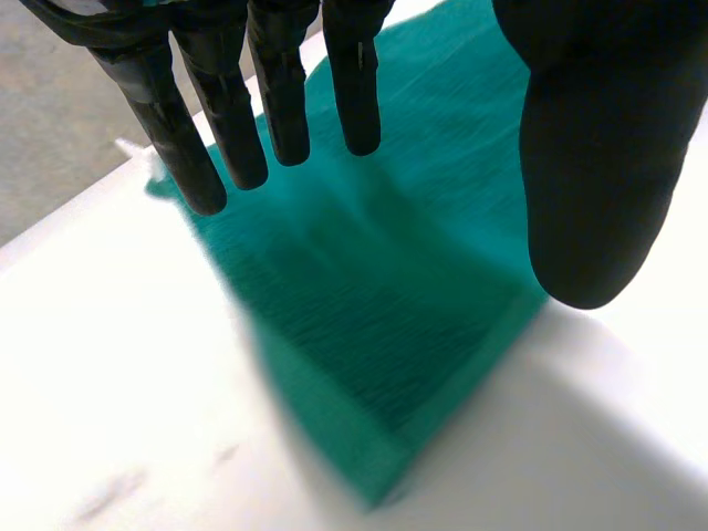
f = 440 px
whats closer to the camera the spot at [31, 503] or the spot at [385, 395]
the spot at [385, 395]
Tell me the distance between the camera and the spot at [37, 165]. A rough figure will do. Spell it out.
fifty-eight centimetres
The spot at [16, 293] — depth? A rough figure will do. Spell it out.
thirty-eight centimetres
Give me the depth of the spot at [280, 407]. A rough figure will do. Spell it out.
fifteen centimetres
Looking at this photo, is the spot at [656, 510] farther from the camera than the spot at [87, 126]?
no
